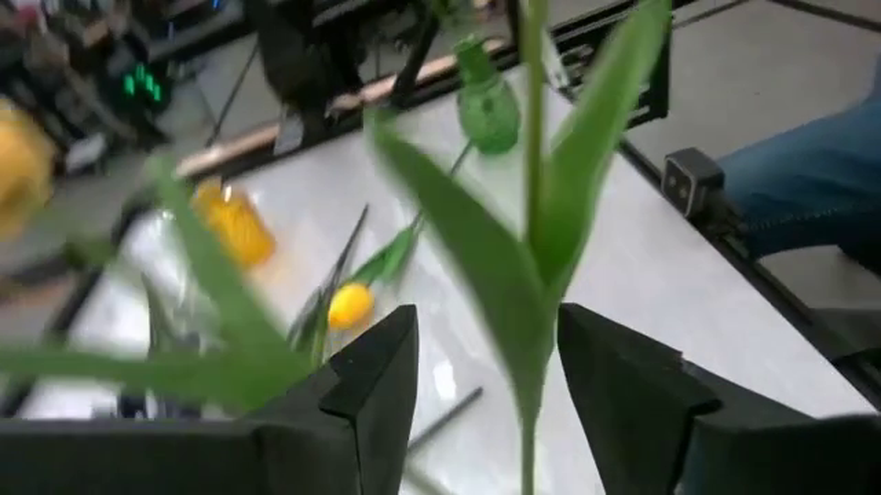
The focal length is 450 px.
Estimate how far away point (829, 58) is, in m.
1.901
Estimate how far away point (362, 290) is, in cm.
42.7
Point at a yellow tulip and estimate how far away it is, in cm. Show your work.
Position in the image: (350, 310)
Edges: (351, 283), (351, 327)
Apparent span = 327 - 283 = 44 px
Actual span ~ 4.2 cm
Distance = focal length * actual span / apparent span = 450 * 4.2 / 44 = 43.0 cm
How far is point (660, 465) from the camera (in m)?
0.064
